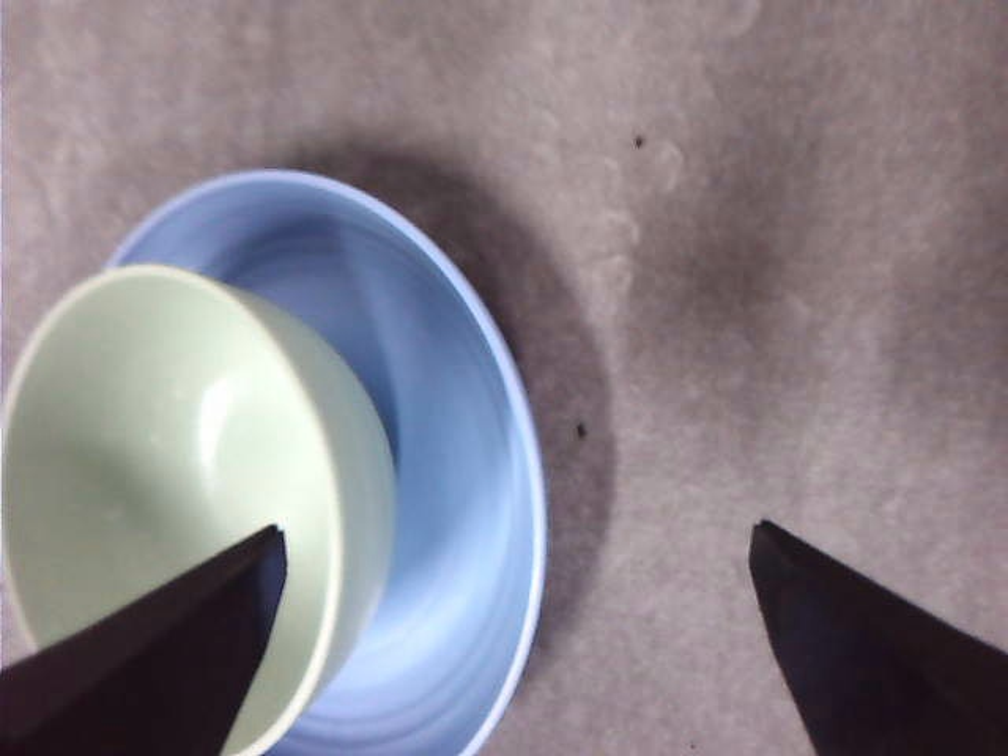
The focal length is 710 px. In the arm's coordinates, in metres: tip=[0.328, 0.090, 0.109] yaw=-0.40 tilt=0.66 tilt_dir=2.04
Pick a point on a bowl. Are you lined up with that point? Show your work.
Bowl: at (183, 418)
Spot straight below the gripper: (664, 497)
Offset right in the image ≈ -0.163 m
Offset up in the image ≈ 0.018 m
Image right, in the arm's axes = (cos(yaw), sin(yaw)) = (cos(-0.40), sin(-0.40)) = (0.921, -0.389)
Image up, in the arm's axes = (-sin(yaw), cos(yaw)) = (0.389, 0.921)
Move = offset right × image right + offset up × image up = -0.163 × (0.921, -0.389) + 0.018 × (0.389, 0.921) = (-0.143, 0.080) m
New position = tip + move = (0.328, 0.090) + (-0.143, 0.080) = (0.185, 0.170) m
Distance to move = √((-0.143)² + 0.080²) = 0.164 m
Lined up (within 0.02 m)? 0.164 ≥ 0.02, so no
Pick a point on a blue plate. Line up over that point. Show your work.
Blue plate: at (426, 685)
Spot straight below the gripper: (664, 497)
Offset right in the image ≈ -0.073 m
Offset up in the image ≈ -0.062 m
Image right, in the arm's axes = (cos(yaw), sin(yaw)) = (cos(-0.40), sin(-0.40)) = (0.921, -0.389)
Image up, in the arm's axes = (-sin(yaw), cos(yaw)) = (0.389, 0.921)
Move = offset right × image right + offset up × image up = -0.073 × (0.921, -0.389) + (-0.062) × (0.389, 0.921) = (-0.091, -0.029) m
New position = tip + move = (0.328, 0.090) + (-0.091, -0.029) = (0.237, 0.061) m
Distance to move = √((-0.091)² + (-0.029)²) = 0.096 m
Already lined up (within 0.02 m)? 0.096 ≥ 0.02, so no
